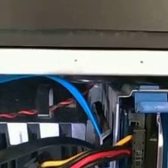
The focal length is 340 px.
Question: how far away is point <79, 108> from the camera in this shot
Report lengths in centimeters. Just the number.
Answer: 22.0

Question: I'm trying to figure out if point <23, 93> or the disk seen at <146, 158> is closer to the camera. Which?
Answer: disk seen at <146, 158>

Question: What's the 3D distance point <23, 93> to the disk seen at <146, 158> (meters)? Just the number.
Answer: 0.090

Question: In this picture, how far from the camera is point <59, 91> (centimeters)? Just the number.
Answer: 21.7

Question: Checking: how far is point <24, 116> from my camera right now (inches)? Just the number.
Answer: 8.5

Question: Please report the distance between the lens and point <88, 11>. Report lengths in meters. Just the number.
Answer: 0.145

